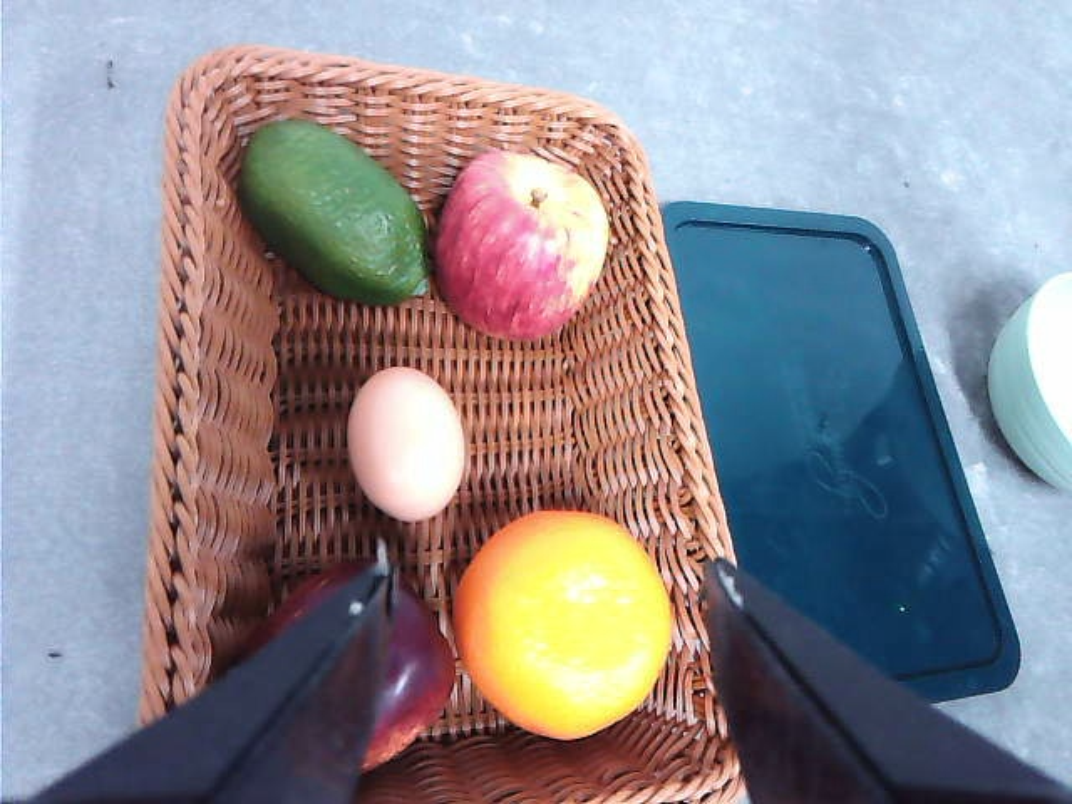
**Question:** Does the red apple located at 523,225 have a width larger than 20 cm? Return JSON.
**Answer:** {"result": false}

